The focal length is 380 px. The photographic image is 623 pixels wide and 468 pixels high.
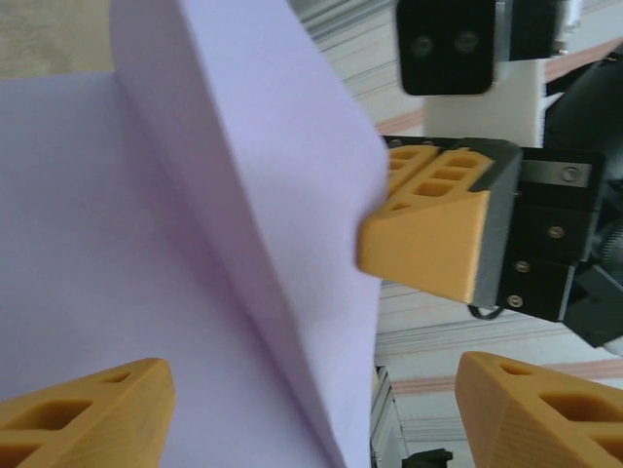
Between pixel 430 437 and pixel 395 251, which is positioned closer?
pixel 395 251

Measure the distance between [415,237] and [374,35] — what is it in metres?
0.73

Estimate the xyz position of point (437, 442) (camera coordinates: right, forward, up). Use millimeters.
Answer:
(268, 775, -433)

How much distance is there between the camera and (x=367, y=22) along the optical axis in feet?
2.38

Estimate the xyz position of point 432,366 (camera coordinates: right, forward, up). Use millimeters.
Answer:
(253, 764, -272)

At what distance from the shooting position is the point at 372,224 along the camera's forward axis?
106 mm

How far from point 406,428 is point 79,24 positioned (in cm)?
85.7

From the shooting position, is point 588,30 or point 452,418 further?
point 452,418

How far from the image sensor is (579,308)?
223 mm

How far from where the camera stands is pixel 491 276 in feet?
0.42

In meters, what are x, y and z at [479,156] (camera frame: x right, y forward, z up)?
(0.061, 0.135, 0.027)

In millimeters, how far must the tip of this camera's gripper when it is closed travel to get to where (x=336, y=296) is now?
20

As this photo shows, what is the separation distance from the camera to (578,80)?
205mm

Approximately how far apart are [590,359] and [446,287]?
0.70 metres

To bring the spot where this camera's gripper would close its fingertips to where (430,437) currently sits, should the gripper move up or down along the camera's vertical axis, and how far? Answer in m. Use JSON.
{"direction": "down", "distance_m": 0.391}

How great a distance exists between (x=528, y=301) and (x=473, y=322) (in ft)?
2.07

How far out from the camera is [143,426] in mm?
79

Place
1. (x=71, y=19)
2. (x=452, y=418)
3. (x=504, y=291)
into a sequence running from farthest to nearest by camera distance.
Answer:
(x=452, y=418)
(x=71, y=19)
(x=504, y=291)

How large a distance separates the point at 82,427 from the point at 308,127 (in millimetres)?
70

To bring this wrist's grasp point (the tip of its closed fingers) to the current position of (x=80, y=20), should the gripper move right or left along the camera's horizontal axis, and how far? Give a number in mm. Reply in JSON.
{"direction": "left", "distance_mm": 173}

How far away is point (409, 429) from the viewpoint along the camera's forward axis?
793 millimetres

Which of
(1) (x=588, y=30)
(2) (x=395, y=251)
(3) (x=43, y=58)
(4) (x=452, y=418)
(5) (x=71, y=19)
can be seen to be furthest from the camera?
(4) (x=452, y=418)

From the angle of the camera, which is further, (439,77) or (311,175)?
(439,77)

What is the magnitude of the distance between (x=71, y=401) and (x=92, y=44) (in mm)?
307

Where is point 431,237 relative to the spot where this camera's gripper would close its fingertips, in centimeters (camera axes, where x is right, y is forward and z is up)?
(3.4, 1.4, 3.3)

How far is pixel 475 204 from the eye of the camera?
10.6cm

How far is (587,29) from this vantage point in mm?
606
